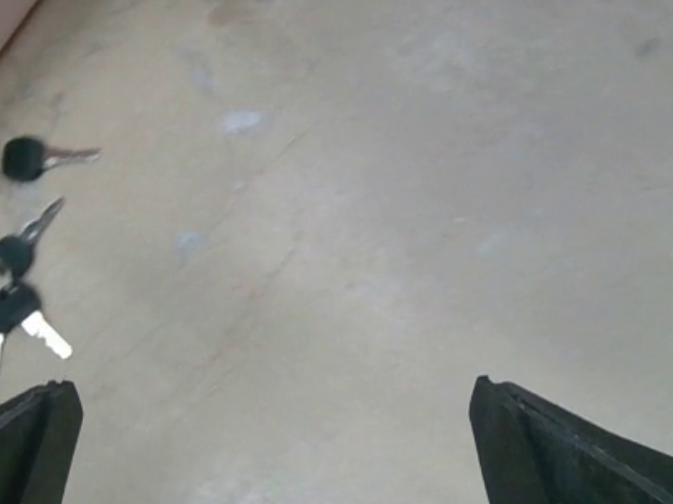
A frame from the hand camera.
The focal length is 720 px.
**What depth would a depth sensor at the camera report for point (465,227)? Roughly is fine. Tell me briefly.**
Point (465,227) sits about 33 cm away.

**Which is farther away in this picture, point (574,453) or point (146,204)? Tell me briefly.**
I'd go with point (146,204).

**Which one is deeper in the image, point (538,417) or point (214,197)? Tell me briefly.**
Point (214,197) is more distant.

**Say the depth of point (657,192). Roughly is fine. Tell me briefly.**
31 cm from the camera.

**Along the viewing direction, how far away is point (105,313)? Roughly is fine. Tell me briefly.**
About 37 cm from the camera.

